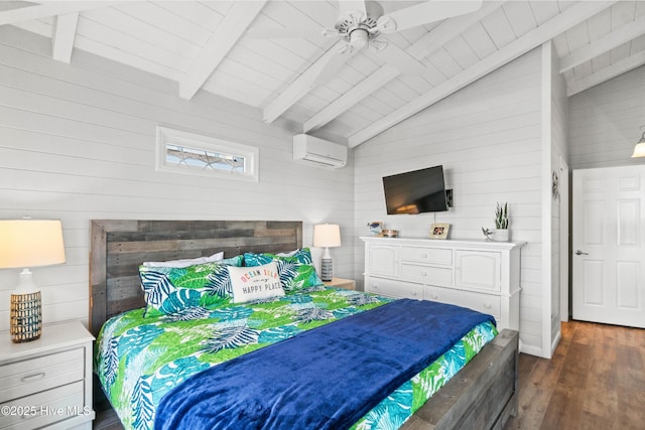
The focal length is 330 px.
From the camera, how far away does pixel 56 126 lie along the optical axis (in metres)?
2.34

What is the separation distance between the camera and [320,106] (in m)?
3.93

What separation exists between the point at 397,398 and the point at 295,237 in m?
2.84

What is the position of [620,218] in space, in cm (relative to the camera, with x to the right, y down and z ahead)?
(375, 4, 414)

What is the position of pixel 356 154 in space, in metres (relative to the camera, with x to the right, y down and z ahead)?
(0.51, -0.92, 4.98)

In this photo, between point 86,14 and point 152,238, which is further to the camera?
point 152,238

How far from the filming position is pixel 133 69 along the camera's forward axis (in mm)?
2717

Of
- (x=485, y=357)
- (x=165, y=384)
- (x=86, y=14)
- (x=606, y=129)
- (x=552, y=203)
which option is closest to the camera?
(x=165, y=384)

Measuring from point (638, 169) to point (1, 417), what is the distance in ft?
20.5

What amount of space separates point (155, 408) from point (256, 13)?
2443 millimetres

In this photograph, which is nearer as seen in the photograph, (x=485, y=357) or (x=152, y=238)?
(x=485, y=357)

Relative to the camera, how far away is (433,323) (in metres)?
1.99

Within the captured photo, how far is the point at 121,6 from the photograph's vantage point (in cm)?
226

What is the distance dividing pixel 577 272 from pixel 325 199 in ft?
11.6

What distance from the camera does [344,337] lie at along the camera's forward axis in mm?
1733

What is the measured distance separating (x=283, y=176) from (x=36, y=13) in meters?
2.45

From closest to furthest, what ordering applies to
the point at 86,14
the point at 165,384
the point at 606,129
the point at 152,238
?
the point at 165,384
the point at 86,14
the point at 152,238
the point at 606,129

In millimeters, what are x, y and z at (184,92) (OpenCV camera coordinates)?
(-1249, -1116, 2979)

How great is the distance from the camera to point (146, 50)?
2611 mm

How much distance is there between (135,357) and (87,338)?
1.95ft

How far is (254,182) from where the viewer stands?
3.61 meters

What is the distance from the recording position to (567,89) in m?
4.47
